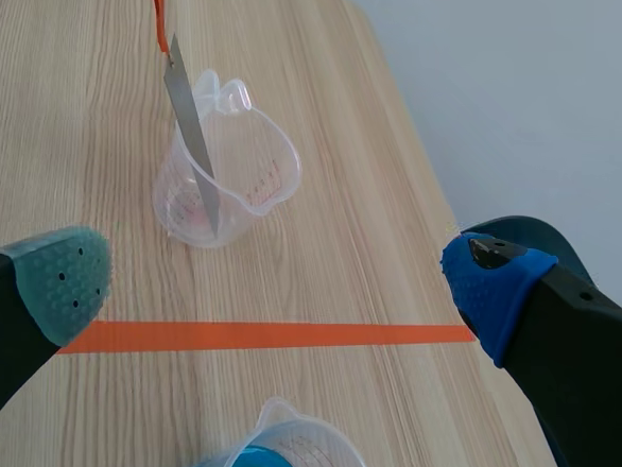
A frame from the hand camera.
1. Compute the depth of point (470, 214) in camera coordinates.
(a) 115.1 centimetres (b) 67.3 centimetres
a
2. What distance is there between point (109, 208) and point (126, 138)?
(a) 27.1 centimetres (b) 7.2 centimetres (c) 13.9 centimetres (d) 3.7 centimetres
b
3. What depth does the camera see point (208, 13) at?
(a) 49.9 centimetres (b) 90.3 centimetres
a
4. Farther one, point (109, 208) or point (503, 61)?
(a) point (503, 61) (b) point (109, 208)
a
